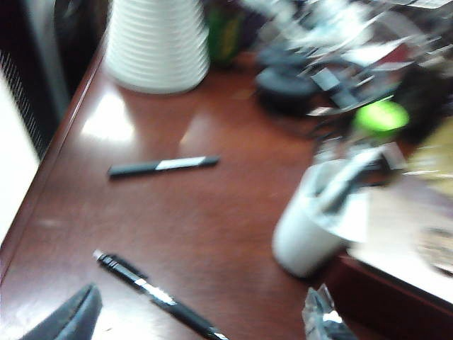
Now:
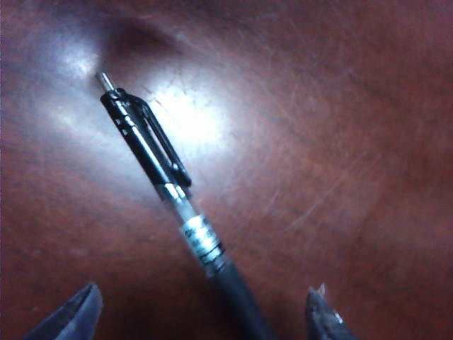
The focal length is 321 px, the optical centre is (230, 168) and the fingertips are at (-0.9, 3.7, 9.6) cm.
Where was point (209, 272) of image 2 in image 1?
[168, 308]
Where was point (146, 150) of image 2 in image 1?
[122, 272]
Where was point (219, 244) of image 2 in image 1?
[170, 295]
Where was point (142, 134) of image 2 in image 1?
[118, 267]
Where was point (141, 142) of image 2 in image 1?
[119, 270]
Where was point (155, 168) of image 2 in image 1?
[129, 276]
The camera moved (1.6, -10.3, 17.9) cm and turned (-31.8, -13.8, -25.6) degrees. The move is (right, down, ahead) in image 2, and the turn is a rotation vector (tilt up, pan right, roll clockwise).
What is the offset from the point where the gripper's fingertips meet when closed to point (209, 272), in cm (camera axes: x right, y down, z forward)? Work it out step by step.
Same point in image 1: (168, 308)
Lens distortion: small
Without the rotation = (168, 308) rotated by (31.8, 13.8, 25.6) degrees = (235, 105)
Parallax in y = 105 - 272 = -167 px
Pixels from centre = 105 - 168 = -63 px
Depth = (focal length · move down - pixels from centre · move ahead) / parallax = (321 · (-10.3) - (-63) · 17.9) / (-167) = (-3306.3 - (-1127.7)) / (-167) = -2178.6 / (-167) = 13.0 cm
Right of the camera = (x - centre x) · depth / focal length = (209 - 230) · 13.0 / 321 = -0.9 cm
Down from the camera = (y - centre y) · depth / focal length = (272 - 168) · 13.0 / 321 = 4.2 cm
From the fingertips = (right, down, depth) - fingertips = (-0.9, 4.2, 13.0) - (-0.9, 3.7, 9.6) = (0.0, 0.5, 3.4) cm
Between the fingers? no
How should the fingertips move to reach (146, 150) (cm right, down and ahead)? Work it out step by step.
Same point in image 1: (122, 272)
Lens distortion: small
Without the rotation = (122, 272) rotated by (31.8, 13.8, 25.6) degrees = (209, 55)
Parallax in y = 55 - 150 = -95 px
Pixels from centre = 55 - 168 = -113 px
Depth = (focal length · move down - pixels from centre · move ahead) / parallax = (321 · (-10.3) - (-113) · 17.9) / (-95) = (-3306.3 - (-2022.7)) / (-95) = -1283.6 / (-95) = 13.5 cm
Right of the camera = (x - centre x) · depth / focal length = (146 - 230) · 13.5 / 321 = -3.5 cm
Down from the camera = (y - centre y) · depth / focal length = (150 - 168) · 13.5 / 321 = -0.8 cm
From the fingertips = (right, down, depth) - fingertips = (-3.5, -0.8, 13.5) - (-0.9, 3.7, 9.6) = (-2.6, -4.5, 3.9) cm
Between the fingers? no
